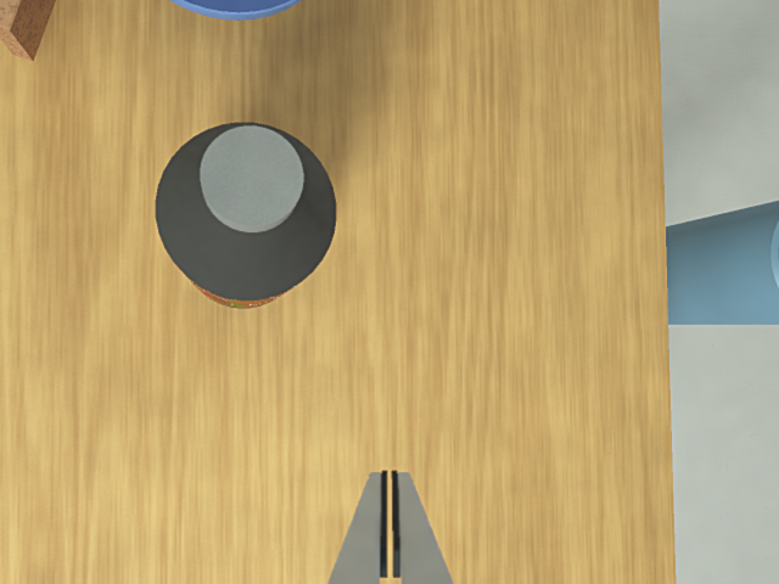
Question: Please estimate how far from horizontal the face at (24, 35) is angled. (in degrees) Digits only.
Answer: 90

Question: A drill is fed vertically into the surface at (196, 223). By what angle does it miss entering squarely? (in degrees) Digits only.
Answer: 63

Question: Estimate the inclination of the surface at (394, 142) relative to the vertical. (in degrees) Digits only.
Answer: 90

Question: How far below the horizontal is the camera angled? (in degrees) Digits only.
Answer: 77

